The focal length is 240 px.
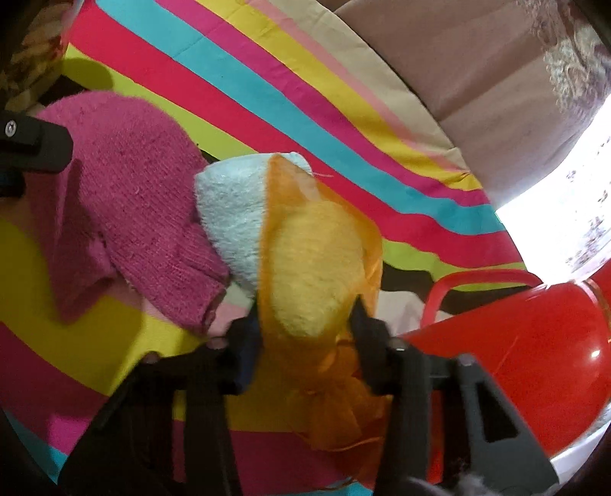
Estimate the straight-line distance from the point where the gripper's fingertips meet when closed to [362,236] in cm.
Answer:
5.1

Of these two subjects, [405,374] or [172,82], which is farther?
[172,82]

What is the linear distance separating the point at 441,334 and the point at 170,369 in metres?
0.131

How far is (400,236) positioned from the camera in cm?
31.8

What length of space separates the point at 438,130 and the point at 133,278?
0.505 metres

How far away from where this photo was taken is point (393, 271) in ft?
0.863

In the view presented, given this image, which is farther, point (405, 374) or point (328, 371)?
point (328, 371)

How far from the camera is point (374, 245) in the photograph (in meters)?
0.141

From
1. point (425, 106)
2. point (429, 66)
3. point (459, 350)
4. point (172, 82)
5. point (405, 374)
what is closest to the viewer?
point (405, 374)

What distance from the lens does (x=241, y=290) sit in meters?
0.125

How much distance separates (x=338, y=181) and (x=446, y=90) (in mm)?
313

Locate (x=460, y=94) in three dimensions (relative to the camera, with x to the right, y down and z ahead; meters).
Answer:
(0.299, -0.289, 0.320)

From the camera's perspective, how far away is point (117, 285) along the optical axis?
0.083m

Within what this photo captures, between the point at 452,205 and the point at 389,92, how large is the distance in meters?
0.244

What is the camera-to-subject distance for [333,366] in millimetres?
95

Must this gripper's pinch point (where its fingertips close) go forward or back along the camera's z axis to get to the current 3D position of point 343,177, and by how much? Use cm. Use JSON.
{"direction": "forward", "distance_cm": 17.6}

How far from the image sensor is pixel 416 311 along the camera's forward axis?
0.258 metres

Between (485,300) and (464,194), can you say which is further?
(464,194)

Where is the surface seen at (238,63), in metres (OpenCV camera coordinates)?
(-0.090, -0.234, 0.234)

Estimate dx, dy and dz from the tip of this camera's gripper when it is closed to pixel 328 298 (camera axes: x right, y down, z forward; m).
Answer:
(0.008, -0.012, -0.030)

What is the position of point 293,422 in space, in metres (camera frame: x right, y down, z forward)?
(-0.008, 0.097, 0.098)

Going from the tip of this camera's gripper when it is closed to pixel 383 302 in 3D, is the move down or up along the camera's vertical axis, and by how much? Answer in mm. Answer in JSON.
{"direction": "down", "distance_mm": 23}

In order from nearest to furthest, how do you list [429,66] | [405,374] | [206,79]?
[405,374] → [206,79] → [429,66]

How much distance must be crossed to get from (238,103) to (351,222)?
0.666ft

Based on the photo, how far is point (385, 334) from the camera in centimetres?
8.8

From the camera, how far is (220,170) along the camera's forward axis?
0.353 feet

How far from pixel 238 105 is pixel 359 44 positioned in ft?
0.766
